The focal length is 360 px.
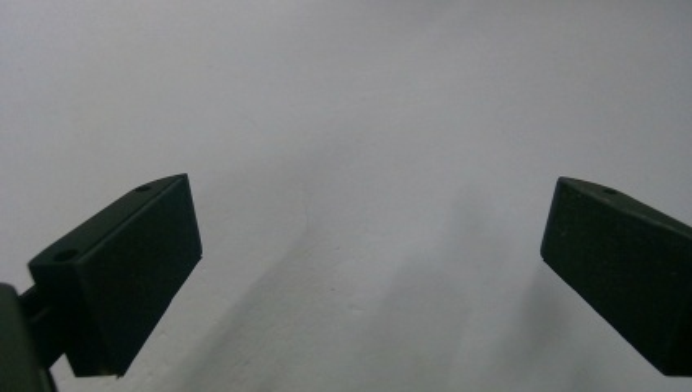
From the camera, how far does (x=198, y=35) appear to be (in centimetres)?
20.4

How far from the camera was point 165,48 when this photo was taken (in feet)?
0.65

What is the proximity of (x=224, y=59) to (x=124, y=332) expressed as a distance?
0.532 ft

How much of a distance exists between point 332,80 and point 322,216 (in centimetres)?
7.7

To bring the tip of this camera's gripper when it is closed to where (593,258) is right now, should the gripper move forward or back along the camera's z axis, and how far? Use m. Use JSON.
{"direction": "back", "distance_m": 0.034}

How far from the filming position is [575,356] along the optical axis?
0.11m

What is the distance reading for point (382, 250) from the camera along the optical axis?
0.418ft

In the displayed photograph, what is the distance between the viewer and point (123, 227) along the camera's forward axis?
6.5 cm

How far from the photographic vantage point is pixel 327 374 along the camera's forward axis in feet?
0.35

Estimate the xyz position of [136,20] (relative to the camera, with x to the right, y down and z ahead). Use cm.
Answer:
(-12.9, -10.8, 21.6)

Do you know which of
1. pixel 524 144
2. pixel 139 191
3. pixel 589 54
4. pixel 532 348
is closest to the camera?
pixel 139 191

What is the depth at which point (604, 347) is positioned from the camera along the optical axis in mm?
107

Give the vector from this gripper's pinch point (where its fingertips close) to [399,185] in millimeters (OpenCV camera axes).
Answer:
(11, -6, 30)

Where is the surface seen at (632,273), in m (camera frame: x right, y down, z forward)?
(0.056, 0.015, 0.068)

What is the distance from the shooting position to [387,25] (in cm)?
20.0

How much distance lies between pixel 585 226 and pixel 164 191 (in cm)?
9.4

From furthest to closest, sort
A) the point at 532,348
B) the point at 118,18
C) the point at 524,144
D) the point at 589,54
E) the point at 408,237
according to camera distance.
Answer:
1. the point at 118,18
2. the point at 589,54
3. the point at 524,144
4. the point at 408,237
5. the point at 532,348

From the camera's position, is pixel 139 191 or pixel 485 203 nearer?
pixel 139 191

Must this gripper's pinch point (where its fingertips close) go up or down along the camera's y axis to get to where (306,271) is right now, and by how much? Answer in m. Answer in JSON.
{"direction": "down", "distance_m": 0.025}

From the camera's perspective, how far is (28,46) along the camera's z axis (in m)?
0.21

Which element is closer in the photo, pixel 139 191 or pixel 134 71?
pixel 139 191

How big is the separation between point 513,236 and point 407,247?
3.9 cm

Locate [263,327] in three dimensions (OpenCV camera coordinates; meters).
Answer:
(-0.027, 0.043, 0.115)

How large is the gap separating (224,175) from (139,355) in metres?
0.07

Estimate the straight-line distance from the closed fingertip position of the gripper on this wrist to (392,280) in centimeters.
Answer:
2.9

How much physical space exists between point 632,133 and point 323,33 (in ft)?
0.52
